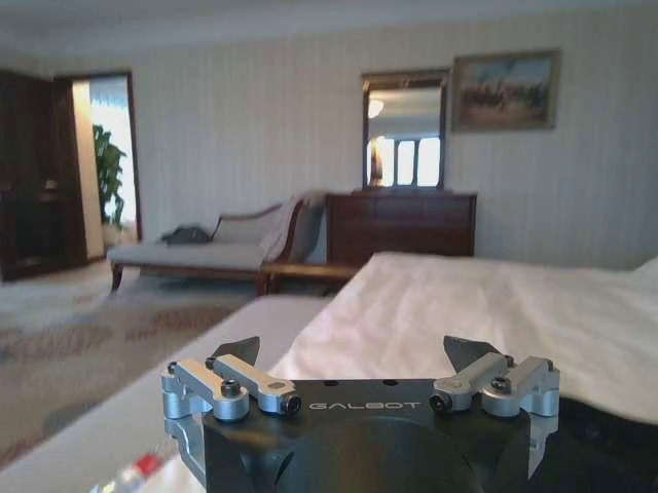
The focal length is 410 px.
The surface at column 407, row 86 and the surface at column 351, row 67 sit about 0.50 m from each other.
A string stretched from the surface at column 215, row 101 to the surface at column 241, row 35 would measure 0.60 m.
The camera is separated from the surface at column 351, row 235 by 3.10 m.
